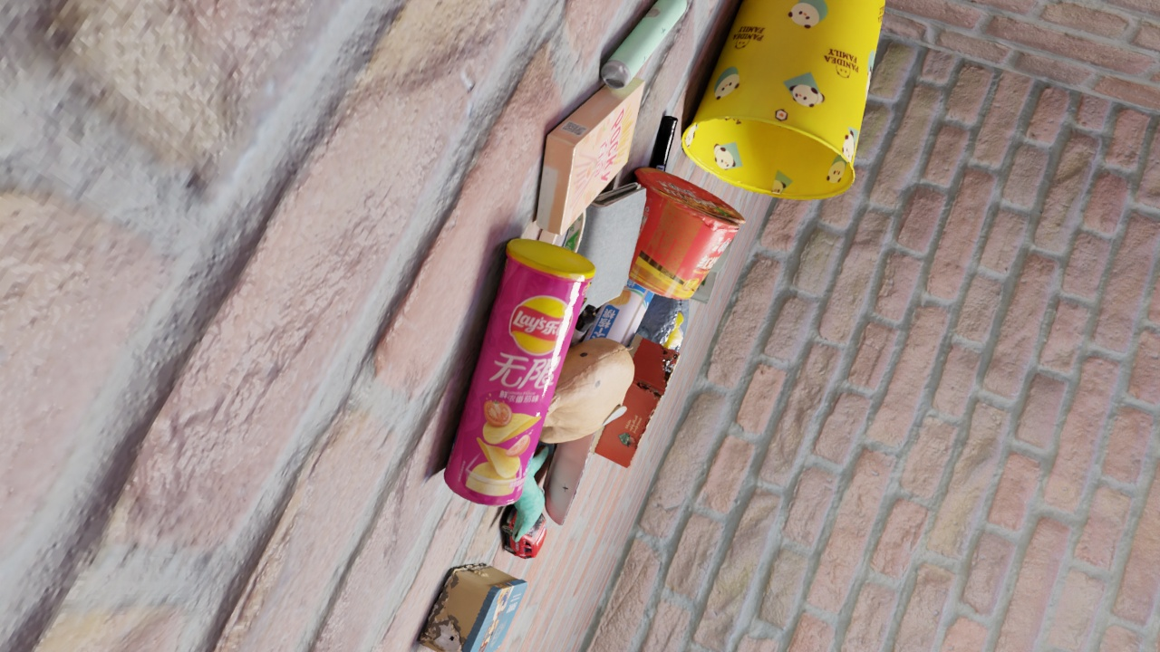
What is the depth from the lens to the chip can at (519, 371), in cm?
67.1
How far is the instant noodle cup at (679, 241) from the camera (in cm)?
95.4
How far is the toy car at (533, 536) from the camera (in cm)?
102.4
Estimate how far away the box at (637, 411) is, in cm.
104.6
